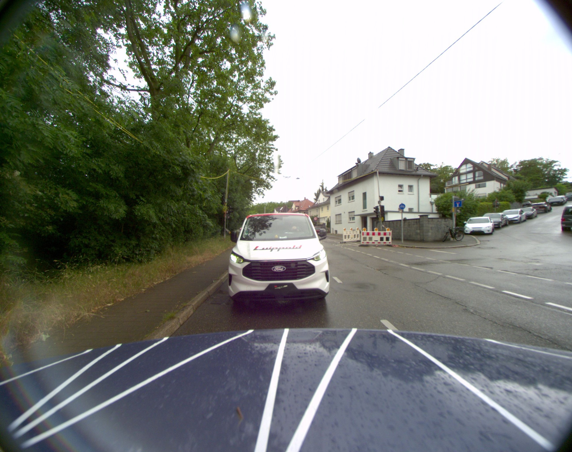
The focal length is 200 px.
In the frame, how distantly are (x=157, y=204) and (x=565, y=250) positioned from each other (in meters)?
17.6

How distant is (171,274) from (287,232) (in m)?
3.80

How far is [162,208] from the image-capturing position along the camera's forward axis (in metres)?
5.72

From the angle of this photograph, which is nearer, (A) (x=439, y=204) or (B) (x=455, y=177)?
(A) (x=439, y=204)

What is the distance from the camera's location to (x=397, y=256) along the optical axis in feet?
34.0

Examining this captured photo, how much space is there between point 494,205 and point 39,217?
40214 millimetres

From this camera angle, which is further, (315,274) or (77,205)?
(77,205)

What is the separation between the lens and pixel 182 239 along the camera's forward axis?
391 inches

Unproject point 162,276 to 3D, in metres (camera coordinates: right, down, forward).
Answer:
(-3.53, 1.38, 5.72)

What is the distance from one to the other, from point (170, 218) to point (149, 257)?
2.17 m

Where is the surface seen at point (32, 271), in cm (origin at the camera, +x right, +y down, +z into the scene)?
(-623, 105, 492)

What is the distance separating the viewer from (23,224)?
3.97 metres

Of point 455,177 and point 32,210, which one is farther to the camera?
point 455,177

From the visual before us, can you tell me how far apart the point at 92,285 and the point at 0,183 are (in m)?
2.04

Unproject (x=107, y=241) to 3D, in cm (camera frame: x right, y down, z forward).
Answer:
(-533, 40, 597)

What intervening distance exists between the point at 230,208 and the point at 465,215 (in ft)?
76.0

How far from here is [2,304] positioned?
335 centimetres

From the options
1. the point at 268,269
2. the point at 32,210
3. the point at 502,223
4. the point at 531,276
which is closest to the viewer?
the point at 268,269

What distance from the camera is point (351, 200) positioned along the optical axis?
29.2 metres

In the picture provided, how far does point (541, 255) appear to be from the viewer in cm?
899

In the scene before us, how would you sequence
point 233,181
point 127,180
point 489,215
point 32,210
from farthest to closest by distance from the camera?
1. point 489,215
2. point 233,181
3. point 127,180
4. point 32,210

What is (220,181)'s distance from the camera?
1716cm

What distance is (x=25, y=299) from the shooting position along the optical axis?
358cm
